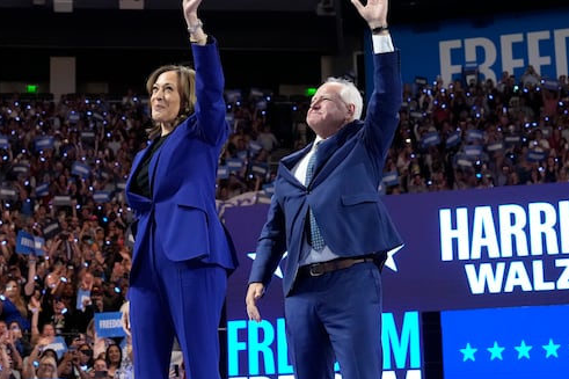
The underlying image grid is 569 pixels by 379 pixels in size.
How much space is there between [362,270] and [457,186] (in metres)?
12.1

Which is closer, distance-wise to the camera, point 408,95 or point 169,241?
point 169,241

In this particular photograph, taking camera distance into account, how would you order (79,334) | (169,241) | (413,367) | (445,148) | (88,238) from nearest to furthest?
(169,241)
(413,367)
(79,334)
(88,238)
(445,148)

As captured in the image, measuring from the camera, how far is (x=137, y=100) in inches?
778

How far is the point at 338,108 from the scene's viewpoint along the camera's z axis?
457 centimetres

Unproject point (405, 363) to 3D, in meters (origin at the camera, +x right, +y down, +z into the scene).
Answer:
(0.71, 1.03, 7.40)

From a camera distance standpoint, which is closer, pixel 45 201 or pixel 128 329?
pixel 128 329

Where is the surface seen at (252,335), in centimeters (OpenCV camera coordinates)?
(-20, 90, 762)

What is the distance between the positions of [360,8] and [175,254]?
1.16 meters

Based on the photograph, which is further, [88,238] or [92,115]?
[92,115]

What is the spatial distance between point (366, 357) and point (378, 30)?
45.1 inches

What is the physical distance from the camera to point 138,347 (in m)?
4.05

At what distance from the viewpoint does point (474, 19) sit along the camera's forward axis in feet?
74.4

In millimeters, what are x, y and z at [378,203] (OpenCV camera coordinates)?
(333, 49, 4424)

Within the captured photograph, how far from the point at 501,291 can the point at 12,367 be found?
5.22 m

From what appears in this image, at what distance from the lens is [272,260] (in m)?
4.62

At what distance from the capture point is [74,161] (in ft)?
56.5

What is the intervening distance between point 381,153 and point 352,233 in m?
0.34

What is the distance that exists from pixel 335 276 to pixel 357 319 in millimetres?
181

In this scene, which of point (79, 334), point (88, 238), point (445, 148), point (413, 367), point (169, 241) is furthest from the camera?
point (445, 148)

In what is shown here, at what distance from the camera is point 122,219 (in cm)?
1542

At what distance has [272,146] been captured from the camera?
1978 cm

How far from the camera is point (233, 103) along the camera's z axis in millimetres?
19995
